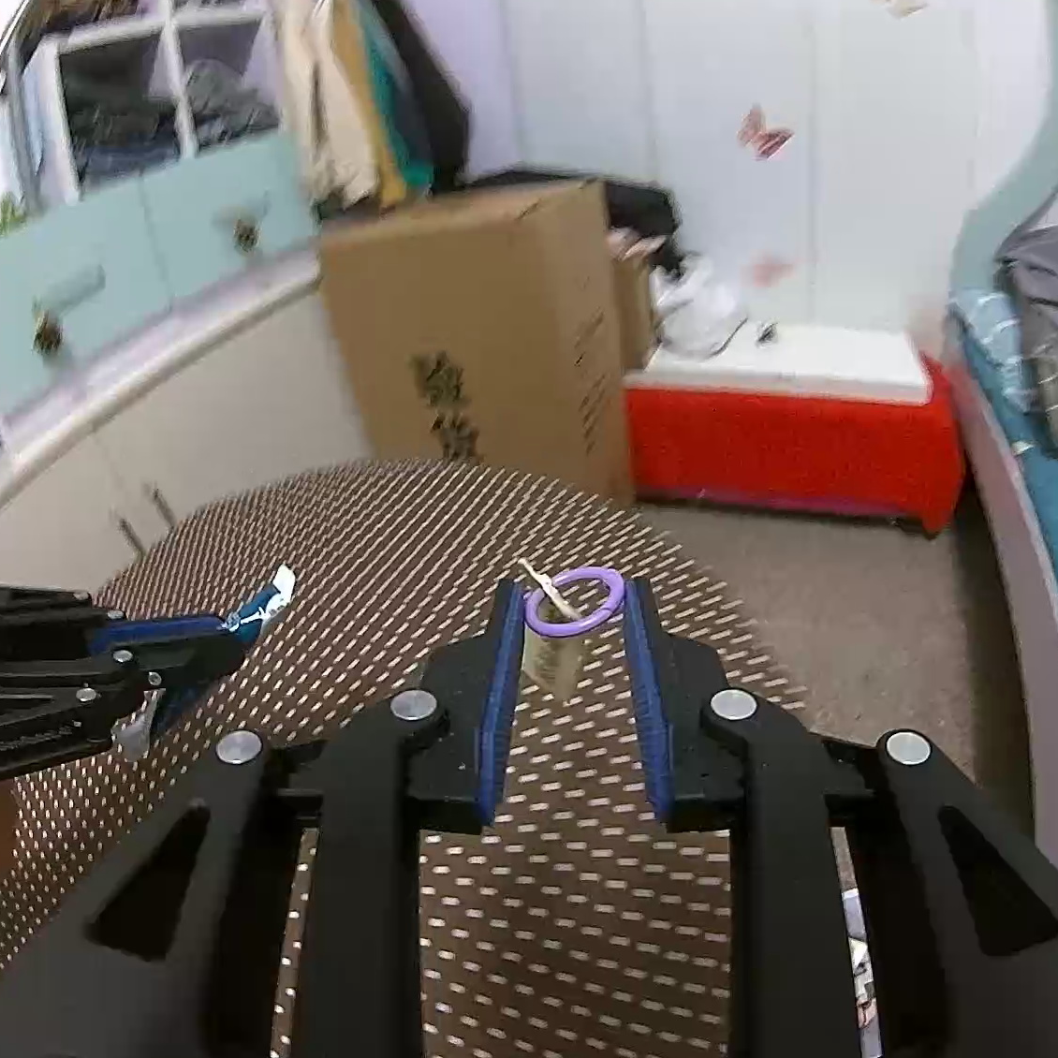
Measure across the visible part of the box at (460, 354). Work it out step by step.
Actual span ≈ 52.5 cm
Edge pixels: (346, 365), (619, 340)
Apparent span = √((619 − 346)² + (365 − 340)²) = 274 px
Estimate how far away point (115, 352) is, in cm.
69.3
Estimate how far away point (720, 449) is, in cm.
127.2
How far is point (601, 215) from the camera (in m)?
1.03
